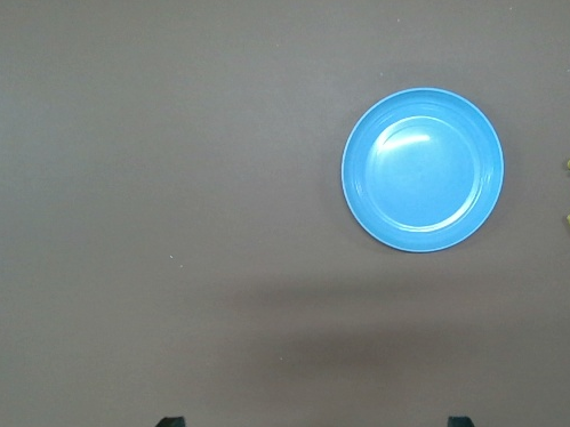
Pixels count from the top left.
Please work out how wide the blue plate at (424, 169) is.

Somewhere near 199 millimeters.

